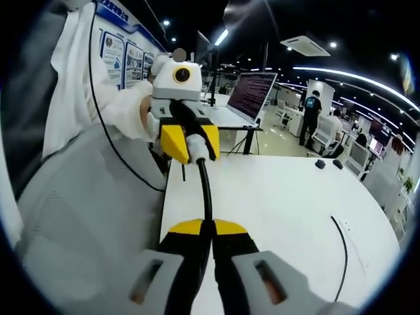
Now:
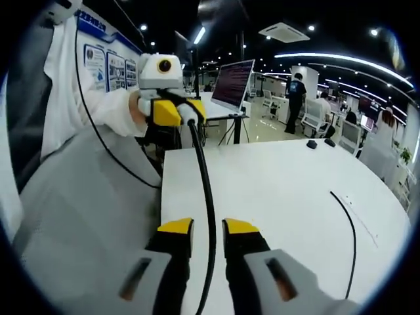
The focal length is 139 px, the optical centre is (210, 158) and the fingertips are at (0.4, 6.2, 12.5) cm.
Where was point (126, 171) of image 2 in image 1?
[132, 172]
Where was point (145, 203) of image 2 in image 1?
[147, 205]
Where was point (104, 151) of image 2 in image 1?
[110, 150]
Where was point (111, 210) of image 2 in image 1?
[112, 213]
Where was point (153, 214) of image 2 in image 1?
[155, 218]
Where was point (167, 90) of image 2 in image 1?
[181, 101]
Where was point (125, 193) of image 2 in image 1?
[128, 195]
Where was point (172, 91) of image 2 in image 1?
[187, 104]
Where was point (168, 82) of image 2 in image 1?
[185, 93]
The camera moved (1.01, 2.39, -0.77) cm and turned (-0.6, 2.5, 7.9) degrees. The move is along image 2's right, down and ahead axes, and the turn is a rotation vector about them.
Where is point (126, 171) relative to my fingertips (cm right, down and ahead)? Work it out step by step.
Same point in image 1: (132, 172)
Lens distortion: too large to triangulate
Estimated depth: about 27.7 cm
Right of the camera: about -19.1 cm
Down from the camera: about 3.0 cm
From the fingertips = (right, down, depth) - fingertips = (-19.1, 3.0, 27.7) - (0.4, 6.2, 12.5) = (-19.5, -3.2, 15.2) cm
Between the fingers? no
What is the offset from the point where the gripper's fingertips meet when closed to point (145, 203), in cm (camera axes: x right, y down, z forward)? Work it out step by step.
Same point in image 1: (147, 205)
Lens distortion: too large to triangulate
Estimated depth: about 30.0 cm
Right of the camera: about -15.8 cm
Down from the camera: about 10.9 cm
From the fingertips = (right, down, depth) - fingertips = (-15.8, 10.9, 30.0) - (0.4, 6.2, 12.5) = (-16.2, 4.7, 17.5) cm
Between the fingers? no
